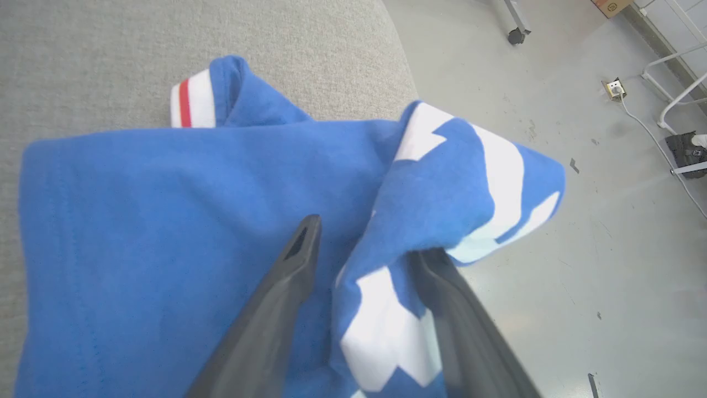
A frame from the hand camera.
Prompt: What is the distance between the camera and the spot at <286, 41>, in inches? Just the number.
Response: 7.0

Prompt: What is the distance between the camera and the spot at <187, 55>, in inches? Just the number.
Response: 5.8

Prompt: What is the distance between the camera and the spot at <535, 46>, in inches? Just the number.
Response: 38.8

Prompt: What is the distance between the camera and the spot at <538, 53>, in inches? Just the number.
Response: 38.4

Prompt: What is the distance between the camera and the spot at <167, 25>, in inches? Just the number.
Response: 5.9

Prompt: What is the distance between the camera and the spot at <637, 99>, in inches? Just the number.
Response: 47.2

